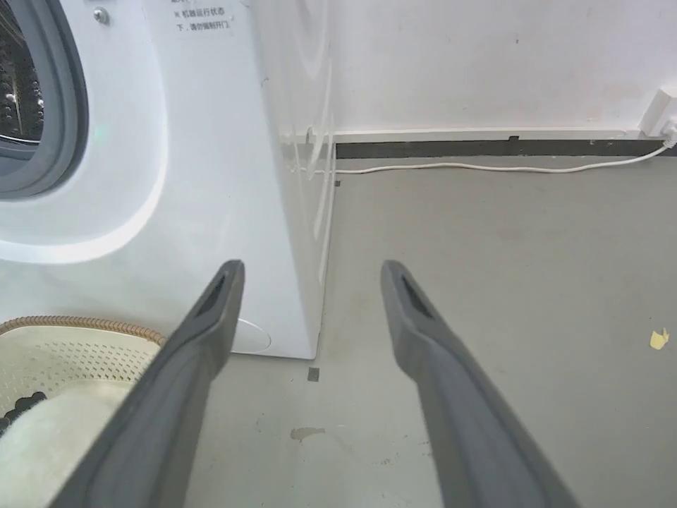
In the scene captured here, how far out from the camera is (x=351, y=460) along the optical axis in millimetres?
445

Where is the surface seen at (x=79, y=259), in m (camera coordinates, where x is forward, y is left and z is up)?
(0.351, 0.287, -0.007)

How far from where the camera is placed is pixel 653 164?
0.779m

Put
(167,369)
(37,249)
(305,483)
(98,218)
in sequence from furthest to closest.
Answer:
(305,483) > (37,249) > (98,218) > (167,369)

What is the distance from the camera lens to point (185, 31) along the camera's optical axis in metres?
0.180

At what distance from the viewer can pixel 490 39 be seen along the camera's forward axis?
2.132 feet

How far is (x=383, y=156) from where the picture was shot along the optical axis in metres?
0.840

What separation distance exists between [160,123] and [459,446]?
26.5cm

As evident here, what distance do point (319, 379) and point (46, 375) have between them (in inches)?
16.07

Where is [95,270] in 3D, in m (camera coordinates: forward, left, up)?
(0.361, 0.274, -0.019)

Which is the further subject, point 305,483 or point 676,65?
point 676,65

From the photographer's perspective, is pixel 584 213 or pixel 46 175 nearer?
pixel 46 175

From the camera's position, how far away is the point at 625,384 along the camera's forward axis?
0.499 m

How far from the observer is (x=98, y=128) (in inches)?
9.90

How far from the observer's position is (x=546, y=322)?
56.6 cm

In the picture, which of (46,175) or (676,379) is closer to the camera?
(46,175)

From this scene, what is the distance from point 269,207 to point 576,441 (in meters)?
0.482

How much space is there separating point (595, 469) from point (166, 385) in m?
0.553

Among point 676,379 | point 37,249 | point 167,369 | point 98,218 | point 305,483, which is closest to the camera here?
point 167,369

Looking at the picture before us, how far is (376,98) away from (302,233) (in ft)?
1.733

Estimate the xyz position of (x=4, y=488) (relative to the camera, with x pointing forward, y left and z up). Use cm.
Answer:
(30.2, 33.9, -24.1)

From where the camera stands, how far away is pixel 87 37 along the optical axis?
201 mm

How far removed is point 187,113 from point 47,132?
14.0cm
